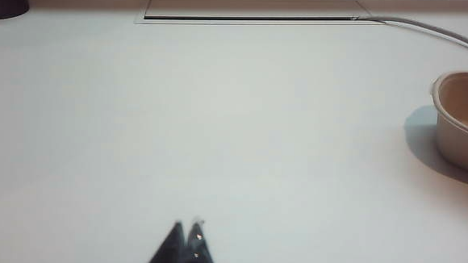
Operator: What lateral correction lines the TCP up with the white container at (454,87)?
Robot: Right by 0.227 meters.
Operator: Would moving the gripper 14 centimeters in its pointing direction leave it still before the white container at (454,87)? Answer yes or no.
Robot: Yes.
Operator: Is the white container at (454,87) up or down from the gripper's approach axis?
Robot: Down.
